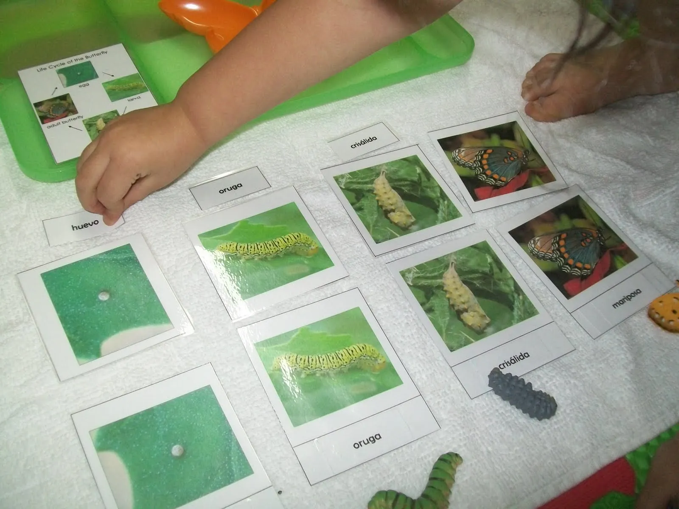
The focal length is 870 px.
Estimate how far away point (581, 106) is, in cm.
65.8
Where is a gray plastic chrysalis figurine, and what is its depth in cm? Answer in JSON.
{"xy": [522, 395], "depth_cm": 51.1}
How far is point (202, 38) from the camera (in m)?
0.666
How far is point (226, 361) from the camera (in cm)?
51.3
